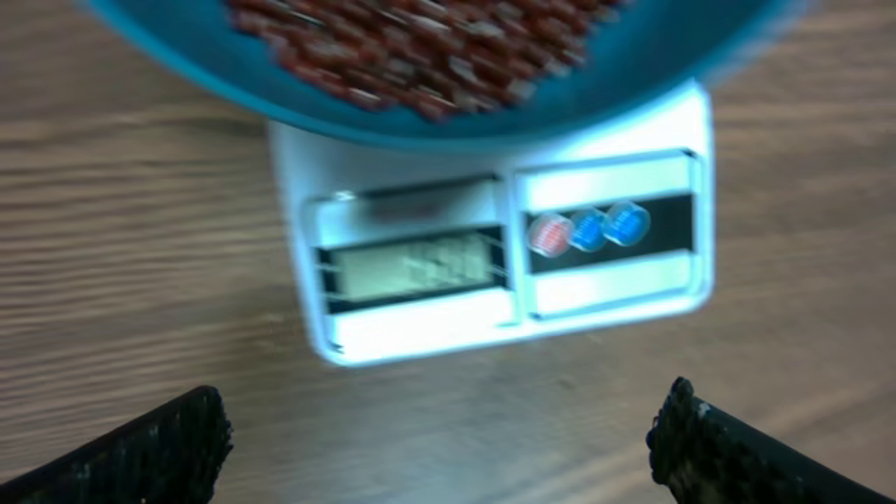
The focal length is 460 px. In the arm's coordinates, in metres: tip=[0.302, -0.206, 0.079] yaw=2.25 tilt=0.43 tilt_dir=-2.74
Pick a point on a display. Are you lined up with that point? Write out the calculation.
Display: at (443, 263)
Going straight down, the gripper lands at: (422, 336)
Error right in the image ≈ 0.007 m
Error up in the image ≈ 0.028 m
Image right, in the arm's axes = (cos(yaw), sin(yaw)) = (cos(2.25), sin(2.25)) = (-0.628, 0.778)
Image up, in the arm's axes = (-sin(yaw), cos(yaw)) = (-0.778, -0.628)
Move = error right · image right + error up · image up = 0.007 · (-0.628, 0.778) + 0.028 · (-0.778, -0.628) = (-0.026, -0.012) m
Target = tip + move = (0.302, -0.206) + (-0.026, -0.012) = (0.276, -0.218) m
Distance to move = √((-0.026)² + (-0.012)²) = 0.029 m
Lined up (within 0.02 m)? 0.029 ≥ 0.02, so no
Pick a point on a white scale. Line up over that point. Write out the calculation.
White scale: at (542, 240)
Going straight down, the gripper lands at: (422, 336)
Error right in the image ≈ 0.043 m
Error up in the image ≈ 0.036 m
Image right, in the arm's axes = (cos(yaw), sin(yaw)) = (cos(2.25), sin(2.25)) = (-0.628, 0.778)
Image up, in the arm's axes = (-sin(yaw), cos(yaw)) = (-0.778, -0.628)
Move = error right · image right + error up · image up = 0.043 · (-0.628, 0.778) + 0.036 · (-0.778, -0.628) = (-0.055, 0.011) m
Target = tip + move = (0.302, -0.206) + (-0.055, 0.011) = (0.247, -0.195) m
Distance to move = √((-0.055)² + 0.011²) = 0.056 m
Lined up to begin with (within 0.02 m)? 0.056 ≥ 0.02, so no
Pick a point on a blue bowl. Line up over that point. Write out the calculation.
Blue bowl: at (674, 39)
Going straight down, the gripper lands at: (422, 336)
Error right in the image ≈ 0.060 m
Error up in the image ≈ 0.089 m
Image right, in the arm's axes = (cos(yaw), sin(yaw)) = (cos(2.25), sin(2.25)) = (-0.628, 0.778)
Image up, in the arm's axes = (-sin(yaw), cos(yaw)) = (-0.778, -0.628)
Move = error right · image right + error up · image up = 0.060 · (-0.628, 0.778) + 0.089 · (-0.778, -0.628) = (-0.107, -0.009) m
Target = tip + move = (0.302, -0.206) + (-0.107, -0.009) = (0.195, -0.215) m
Distance to move = √((-0.107)² + (-0.009)²) = 0.107 m
Lined up to begin with (within 0.02 m)? 0.107 ≥ 0.02, so no
